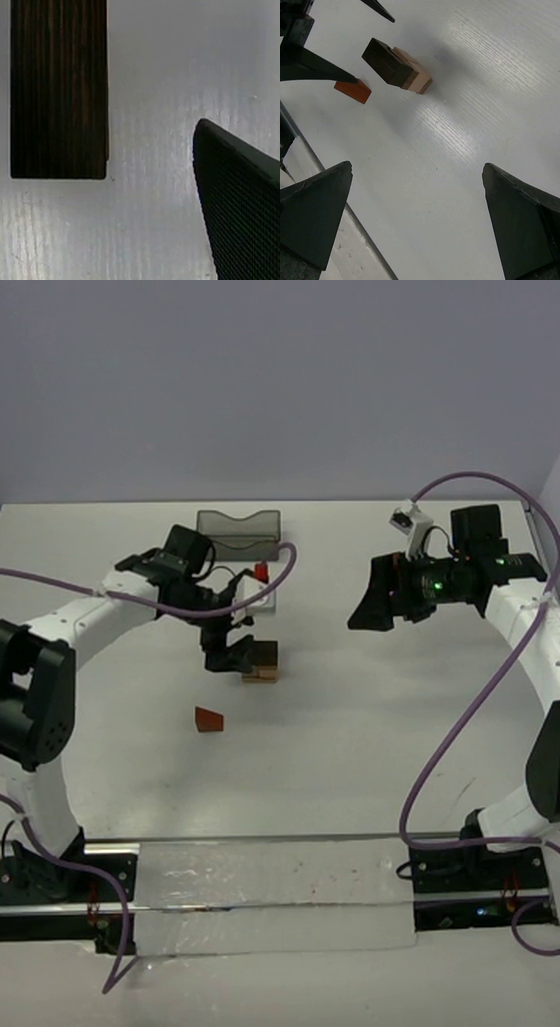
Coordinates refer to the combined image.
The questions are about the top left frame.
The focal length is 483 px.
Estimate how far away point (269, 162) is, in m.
0.107
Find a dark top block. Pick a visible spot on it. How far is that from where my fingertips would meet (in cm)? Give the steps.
Where the fingertips would meet: at (51, 127), depth ≈ 14.9 cm
Dark top block: at (59, 81), depth ≈ 14.7 cm
Ahead = object depth − fingertip depth = 14.7 − 14.9 = -0.2 cm
Right of the fingertips ≈ 0.2 cm
Down from the fingertips ≈ -1.4 cm
Straight-line distance = √(ahead² + right² + down²) = √((-0.2)² + 0.2² + (-1.4)²) = 1.4 cm
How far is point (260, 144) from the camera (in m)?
0.235
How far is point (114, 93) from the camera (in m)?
0.236
